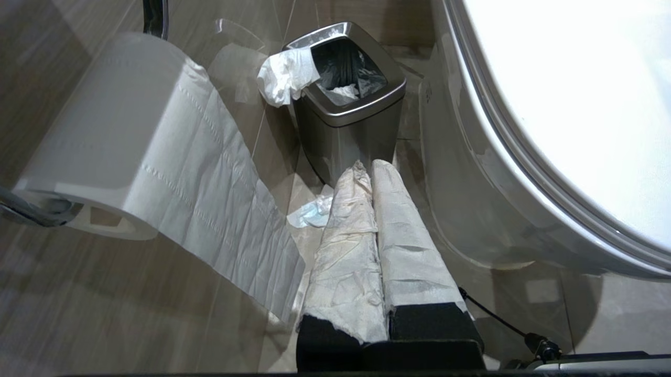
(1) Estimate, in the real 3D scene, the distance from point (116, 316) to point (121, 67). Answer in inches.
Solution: about 8.5 inches
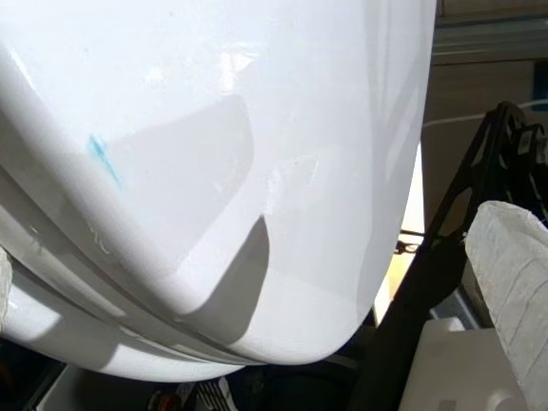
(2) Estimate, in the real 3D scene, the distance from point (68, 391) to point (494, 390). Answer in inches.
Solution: about 10.6 inches
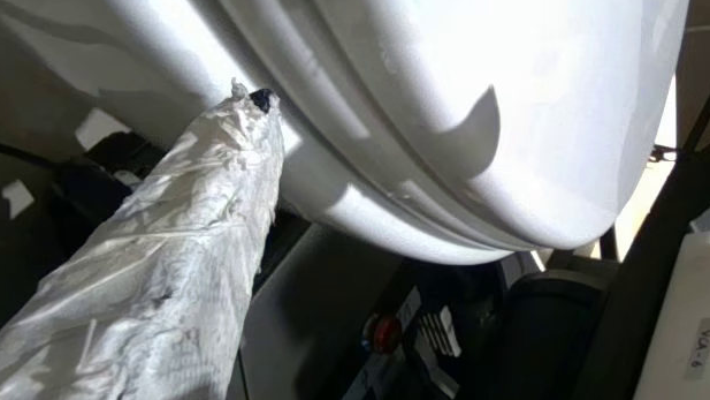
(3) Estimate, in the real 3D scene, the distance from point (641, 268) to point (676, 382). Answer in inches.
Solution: about 3.6 inches
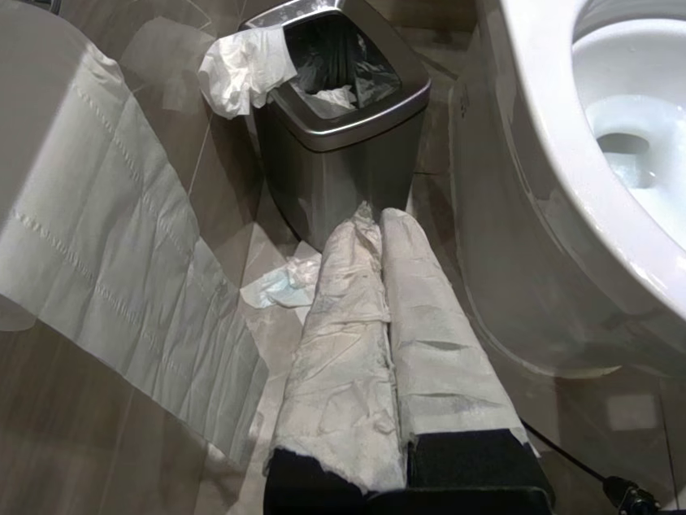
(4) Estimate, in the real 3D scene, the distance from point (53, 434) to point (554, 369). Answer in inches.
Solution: about 23.9 inches
